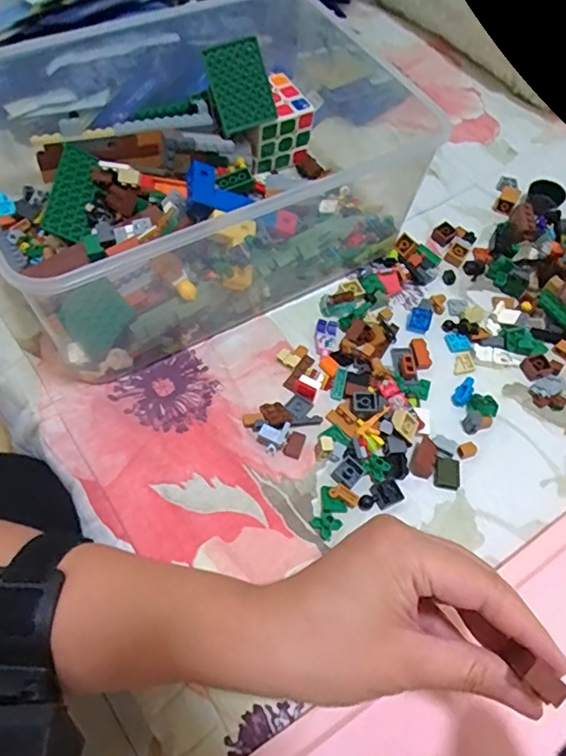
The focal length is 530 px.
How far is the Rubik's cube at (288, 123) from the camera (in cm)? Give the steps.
Endpoints: (285, 74), (256, 173)
True size ≈ 9.6 cm
Apparent size = sqrt((285 - 256)^2 + (173 - 74)^2) = 103 px
Depth = focal length * true size / apparent size = 530 * 9.6 / 103 = 49.4 cm
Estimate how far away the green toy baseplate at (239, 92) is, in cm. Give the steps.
Endpoints: (226, 42), (251, 129)
True size ≈ 7.5 cm
Apparent size = sqrt((251 - 226)^2 + (129 - 42)^2) = 91 px
Depth = focal length * true size / apparent size = 530 * 7.5 / 91 = 43.7 cm
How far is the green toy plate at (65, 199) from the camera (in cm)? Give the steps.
Endpoints: (85, 151), (60, 239)
True size ≈ 7.1 cm
Apparent size = sqrt((85 - 60)^2 + (239 - 151)^2) = 91 px
Depth = focal length * true size / apparent size = 530 * 7.1 / 91 = 41.4 cm
